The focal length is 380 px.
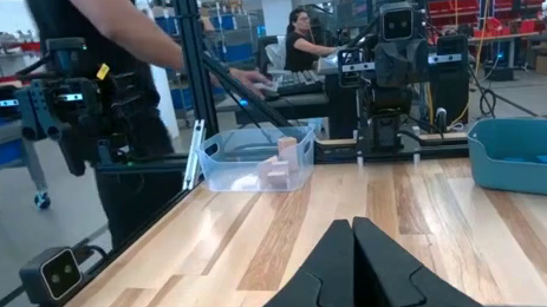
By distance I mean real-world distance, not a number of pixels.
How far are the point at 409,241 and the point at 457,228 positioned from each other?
6.9 cm

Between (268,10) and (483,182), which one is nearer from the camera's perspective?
(483,182)

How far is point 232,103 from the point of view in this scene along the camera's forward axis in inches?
34.14

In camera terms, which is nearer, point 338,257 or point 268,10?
point 338,257

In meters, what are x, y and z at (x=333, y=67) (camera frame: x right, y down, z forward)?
(0.196, -0.274, 1.240)

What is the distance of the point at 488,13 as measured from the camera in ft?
13.327

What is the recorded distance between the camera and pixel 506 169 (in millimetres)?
527

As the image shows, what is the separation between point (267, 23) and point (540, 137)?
4.383 meters

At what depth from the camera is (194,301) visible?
400mm

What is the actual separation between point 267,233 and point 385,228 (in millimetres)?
159

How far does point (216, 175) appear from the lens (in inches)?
27.56

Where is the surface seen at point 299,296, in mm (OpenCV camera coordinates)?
(4, 24, 62)

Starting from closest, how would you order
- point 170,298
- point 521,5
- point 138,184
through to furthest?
point 170,298, point 138,184, point 521,5

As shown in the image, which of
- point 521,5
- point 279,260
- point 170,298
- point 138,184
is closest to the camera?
point 170,298

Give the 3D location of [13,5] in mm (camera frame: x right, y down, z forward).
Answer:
(-3031, -1731, 4857)

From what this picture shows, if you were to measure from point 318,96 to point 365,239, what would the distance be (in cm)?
118.6

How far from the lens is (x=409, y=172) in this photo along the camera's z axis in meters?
0.674

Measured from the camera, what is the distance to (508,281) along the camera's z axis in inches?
13.89

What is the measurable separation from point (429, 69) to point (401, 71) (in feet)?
0.223

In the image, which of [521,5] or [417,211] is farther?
[521,5]

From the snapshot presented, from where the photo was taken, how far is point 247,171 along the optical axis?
0.676 meters

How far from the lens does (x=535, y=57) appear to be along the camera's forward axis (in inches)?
168.06

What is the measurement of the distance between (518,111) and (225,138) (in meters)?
4.036
